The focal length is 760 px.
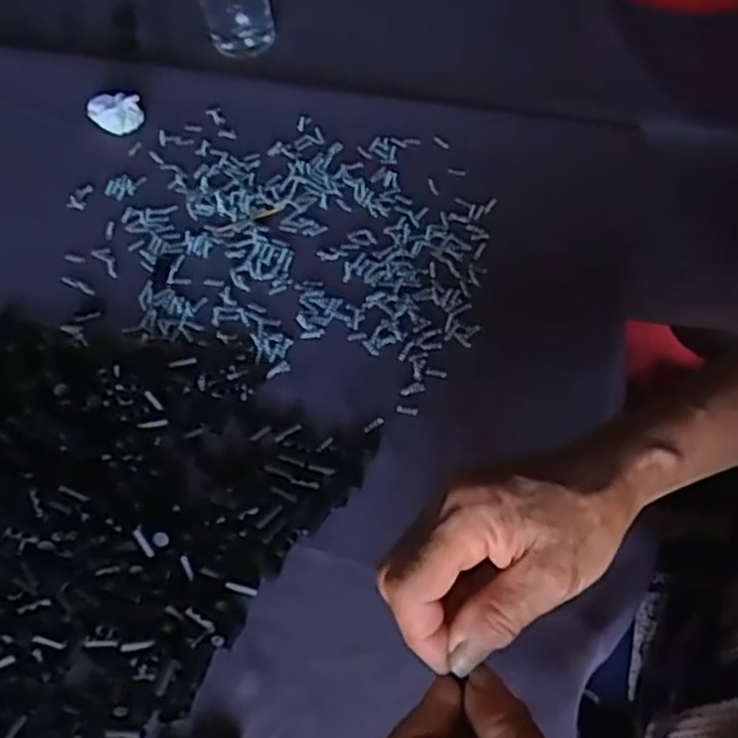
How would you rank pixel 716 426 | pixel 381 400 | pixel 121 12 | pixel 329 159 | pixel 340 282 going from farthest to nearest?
pixel 121 12 > pixel 329 159 > pixel 340 282 > pixel 381 400 > pixel 716 426

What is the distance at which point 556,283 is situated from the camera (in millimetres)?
695

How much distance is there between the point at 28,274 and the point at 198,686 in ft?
1.070

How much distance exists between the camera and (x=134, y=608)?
0.429m

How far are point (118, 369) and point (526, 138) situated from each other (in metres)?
0.357

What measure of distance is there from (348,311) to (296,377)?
5.9cm

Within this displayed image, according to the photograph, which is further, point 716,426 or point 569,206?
point 569,206

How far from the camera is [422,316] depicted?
1.680 feet

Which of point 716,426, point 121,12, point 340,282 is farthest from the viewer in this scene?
point 121,12

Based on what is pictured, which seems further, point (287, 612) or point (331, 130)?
point (331, 130)

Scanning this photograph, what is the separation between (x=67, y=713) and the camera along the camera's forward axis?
0.413 metres

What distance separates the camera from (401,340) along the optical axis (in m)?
0.506

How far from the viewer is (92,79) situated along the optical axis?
0.665 meters

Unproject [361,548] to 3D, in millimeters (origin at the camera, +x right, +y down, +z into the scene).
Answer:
(-3, 100, 436)

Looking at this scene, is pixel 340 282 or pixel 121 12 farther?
pixel 121 12

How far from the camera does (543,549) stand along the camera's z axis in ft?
0.965

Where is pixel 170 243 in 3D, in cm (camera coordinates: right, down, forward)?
(-14.3, -9.3, 57.0)

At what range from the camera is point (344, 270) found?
0.540 meters

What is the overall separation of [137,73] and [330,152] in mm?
201

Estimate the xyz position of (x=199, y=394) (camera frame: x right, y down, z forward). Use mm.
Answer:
(-106, 15, 497)

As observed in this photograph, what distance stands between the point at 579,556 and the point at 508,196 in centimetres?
40.3

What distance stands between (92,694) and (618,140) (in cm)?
51.8

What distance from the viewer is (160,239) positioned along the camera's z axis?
22.57 inches
